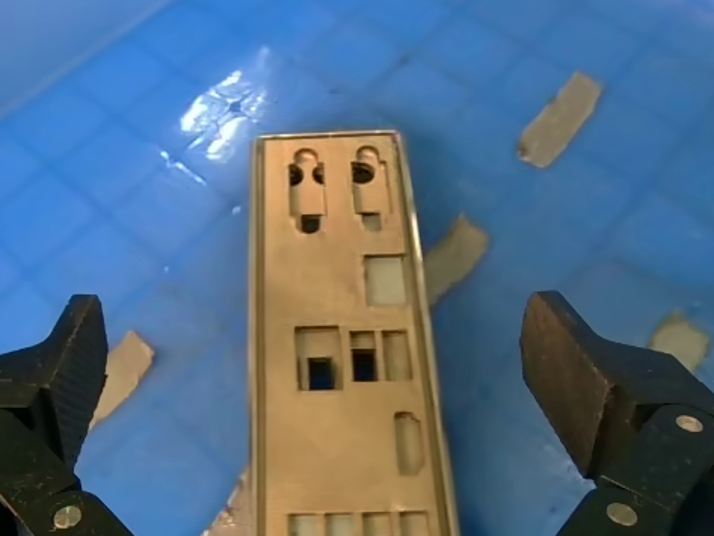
The actual distance between the point at 264,278 and the point at 461,343 is close to 6.1 cm.
The point at 58,411 sits 11.5 cm from the camera.
Ranking the point at 180,88 and the point at 461,343 by depth, the farther comes out as the point at 180,88.
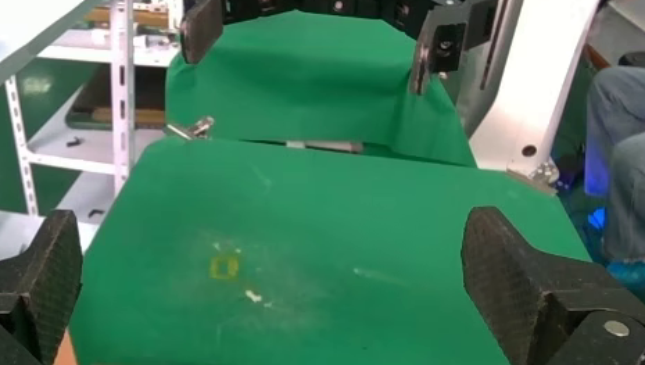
The actual distance between the point at 20,218 and the point at 64,364 is close to 51.8 cm.
The point at 64,364 sits 47.2 cm from the camera.
Ranking the point at 634,332 and the point at 20,218 by depth, the farther comes out as the point at 20,218.
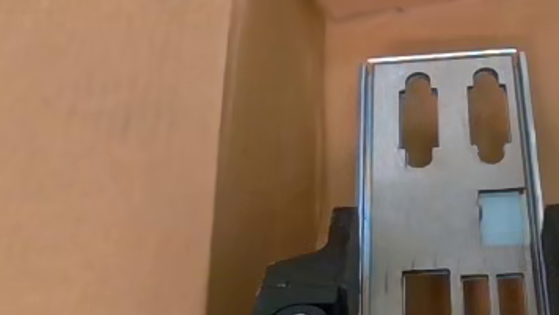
The actual distance between the point at 288,228 and the point at 311,206 is close to 1.8 cm.
The point at 288,228 sits 18.9 cm from the camera.
Ranking the point at 311,206 and the point at 471,251 by depth, the farther comes out as the point at 311,206.
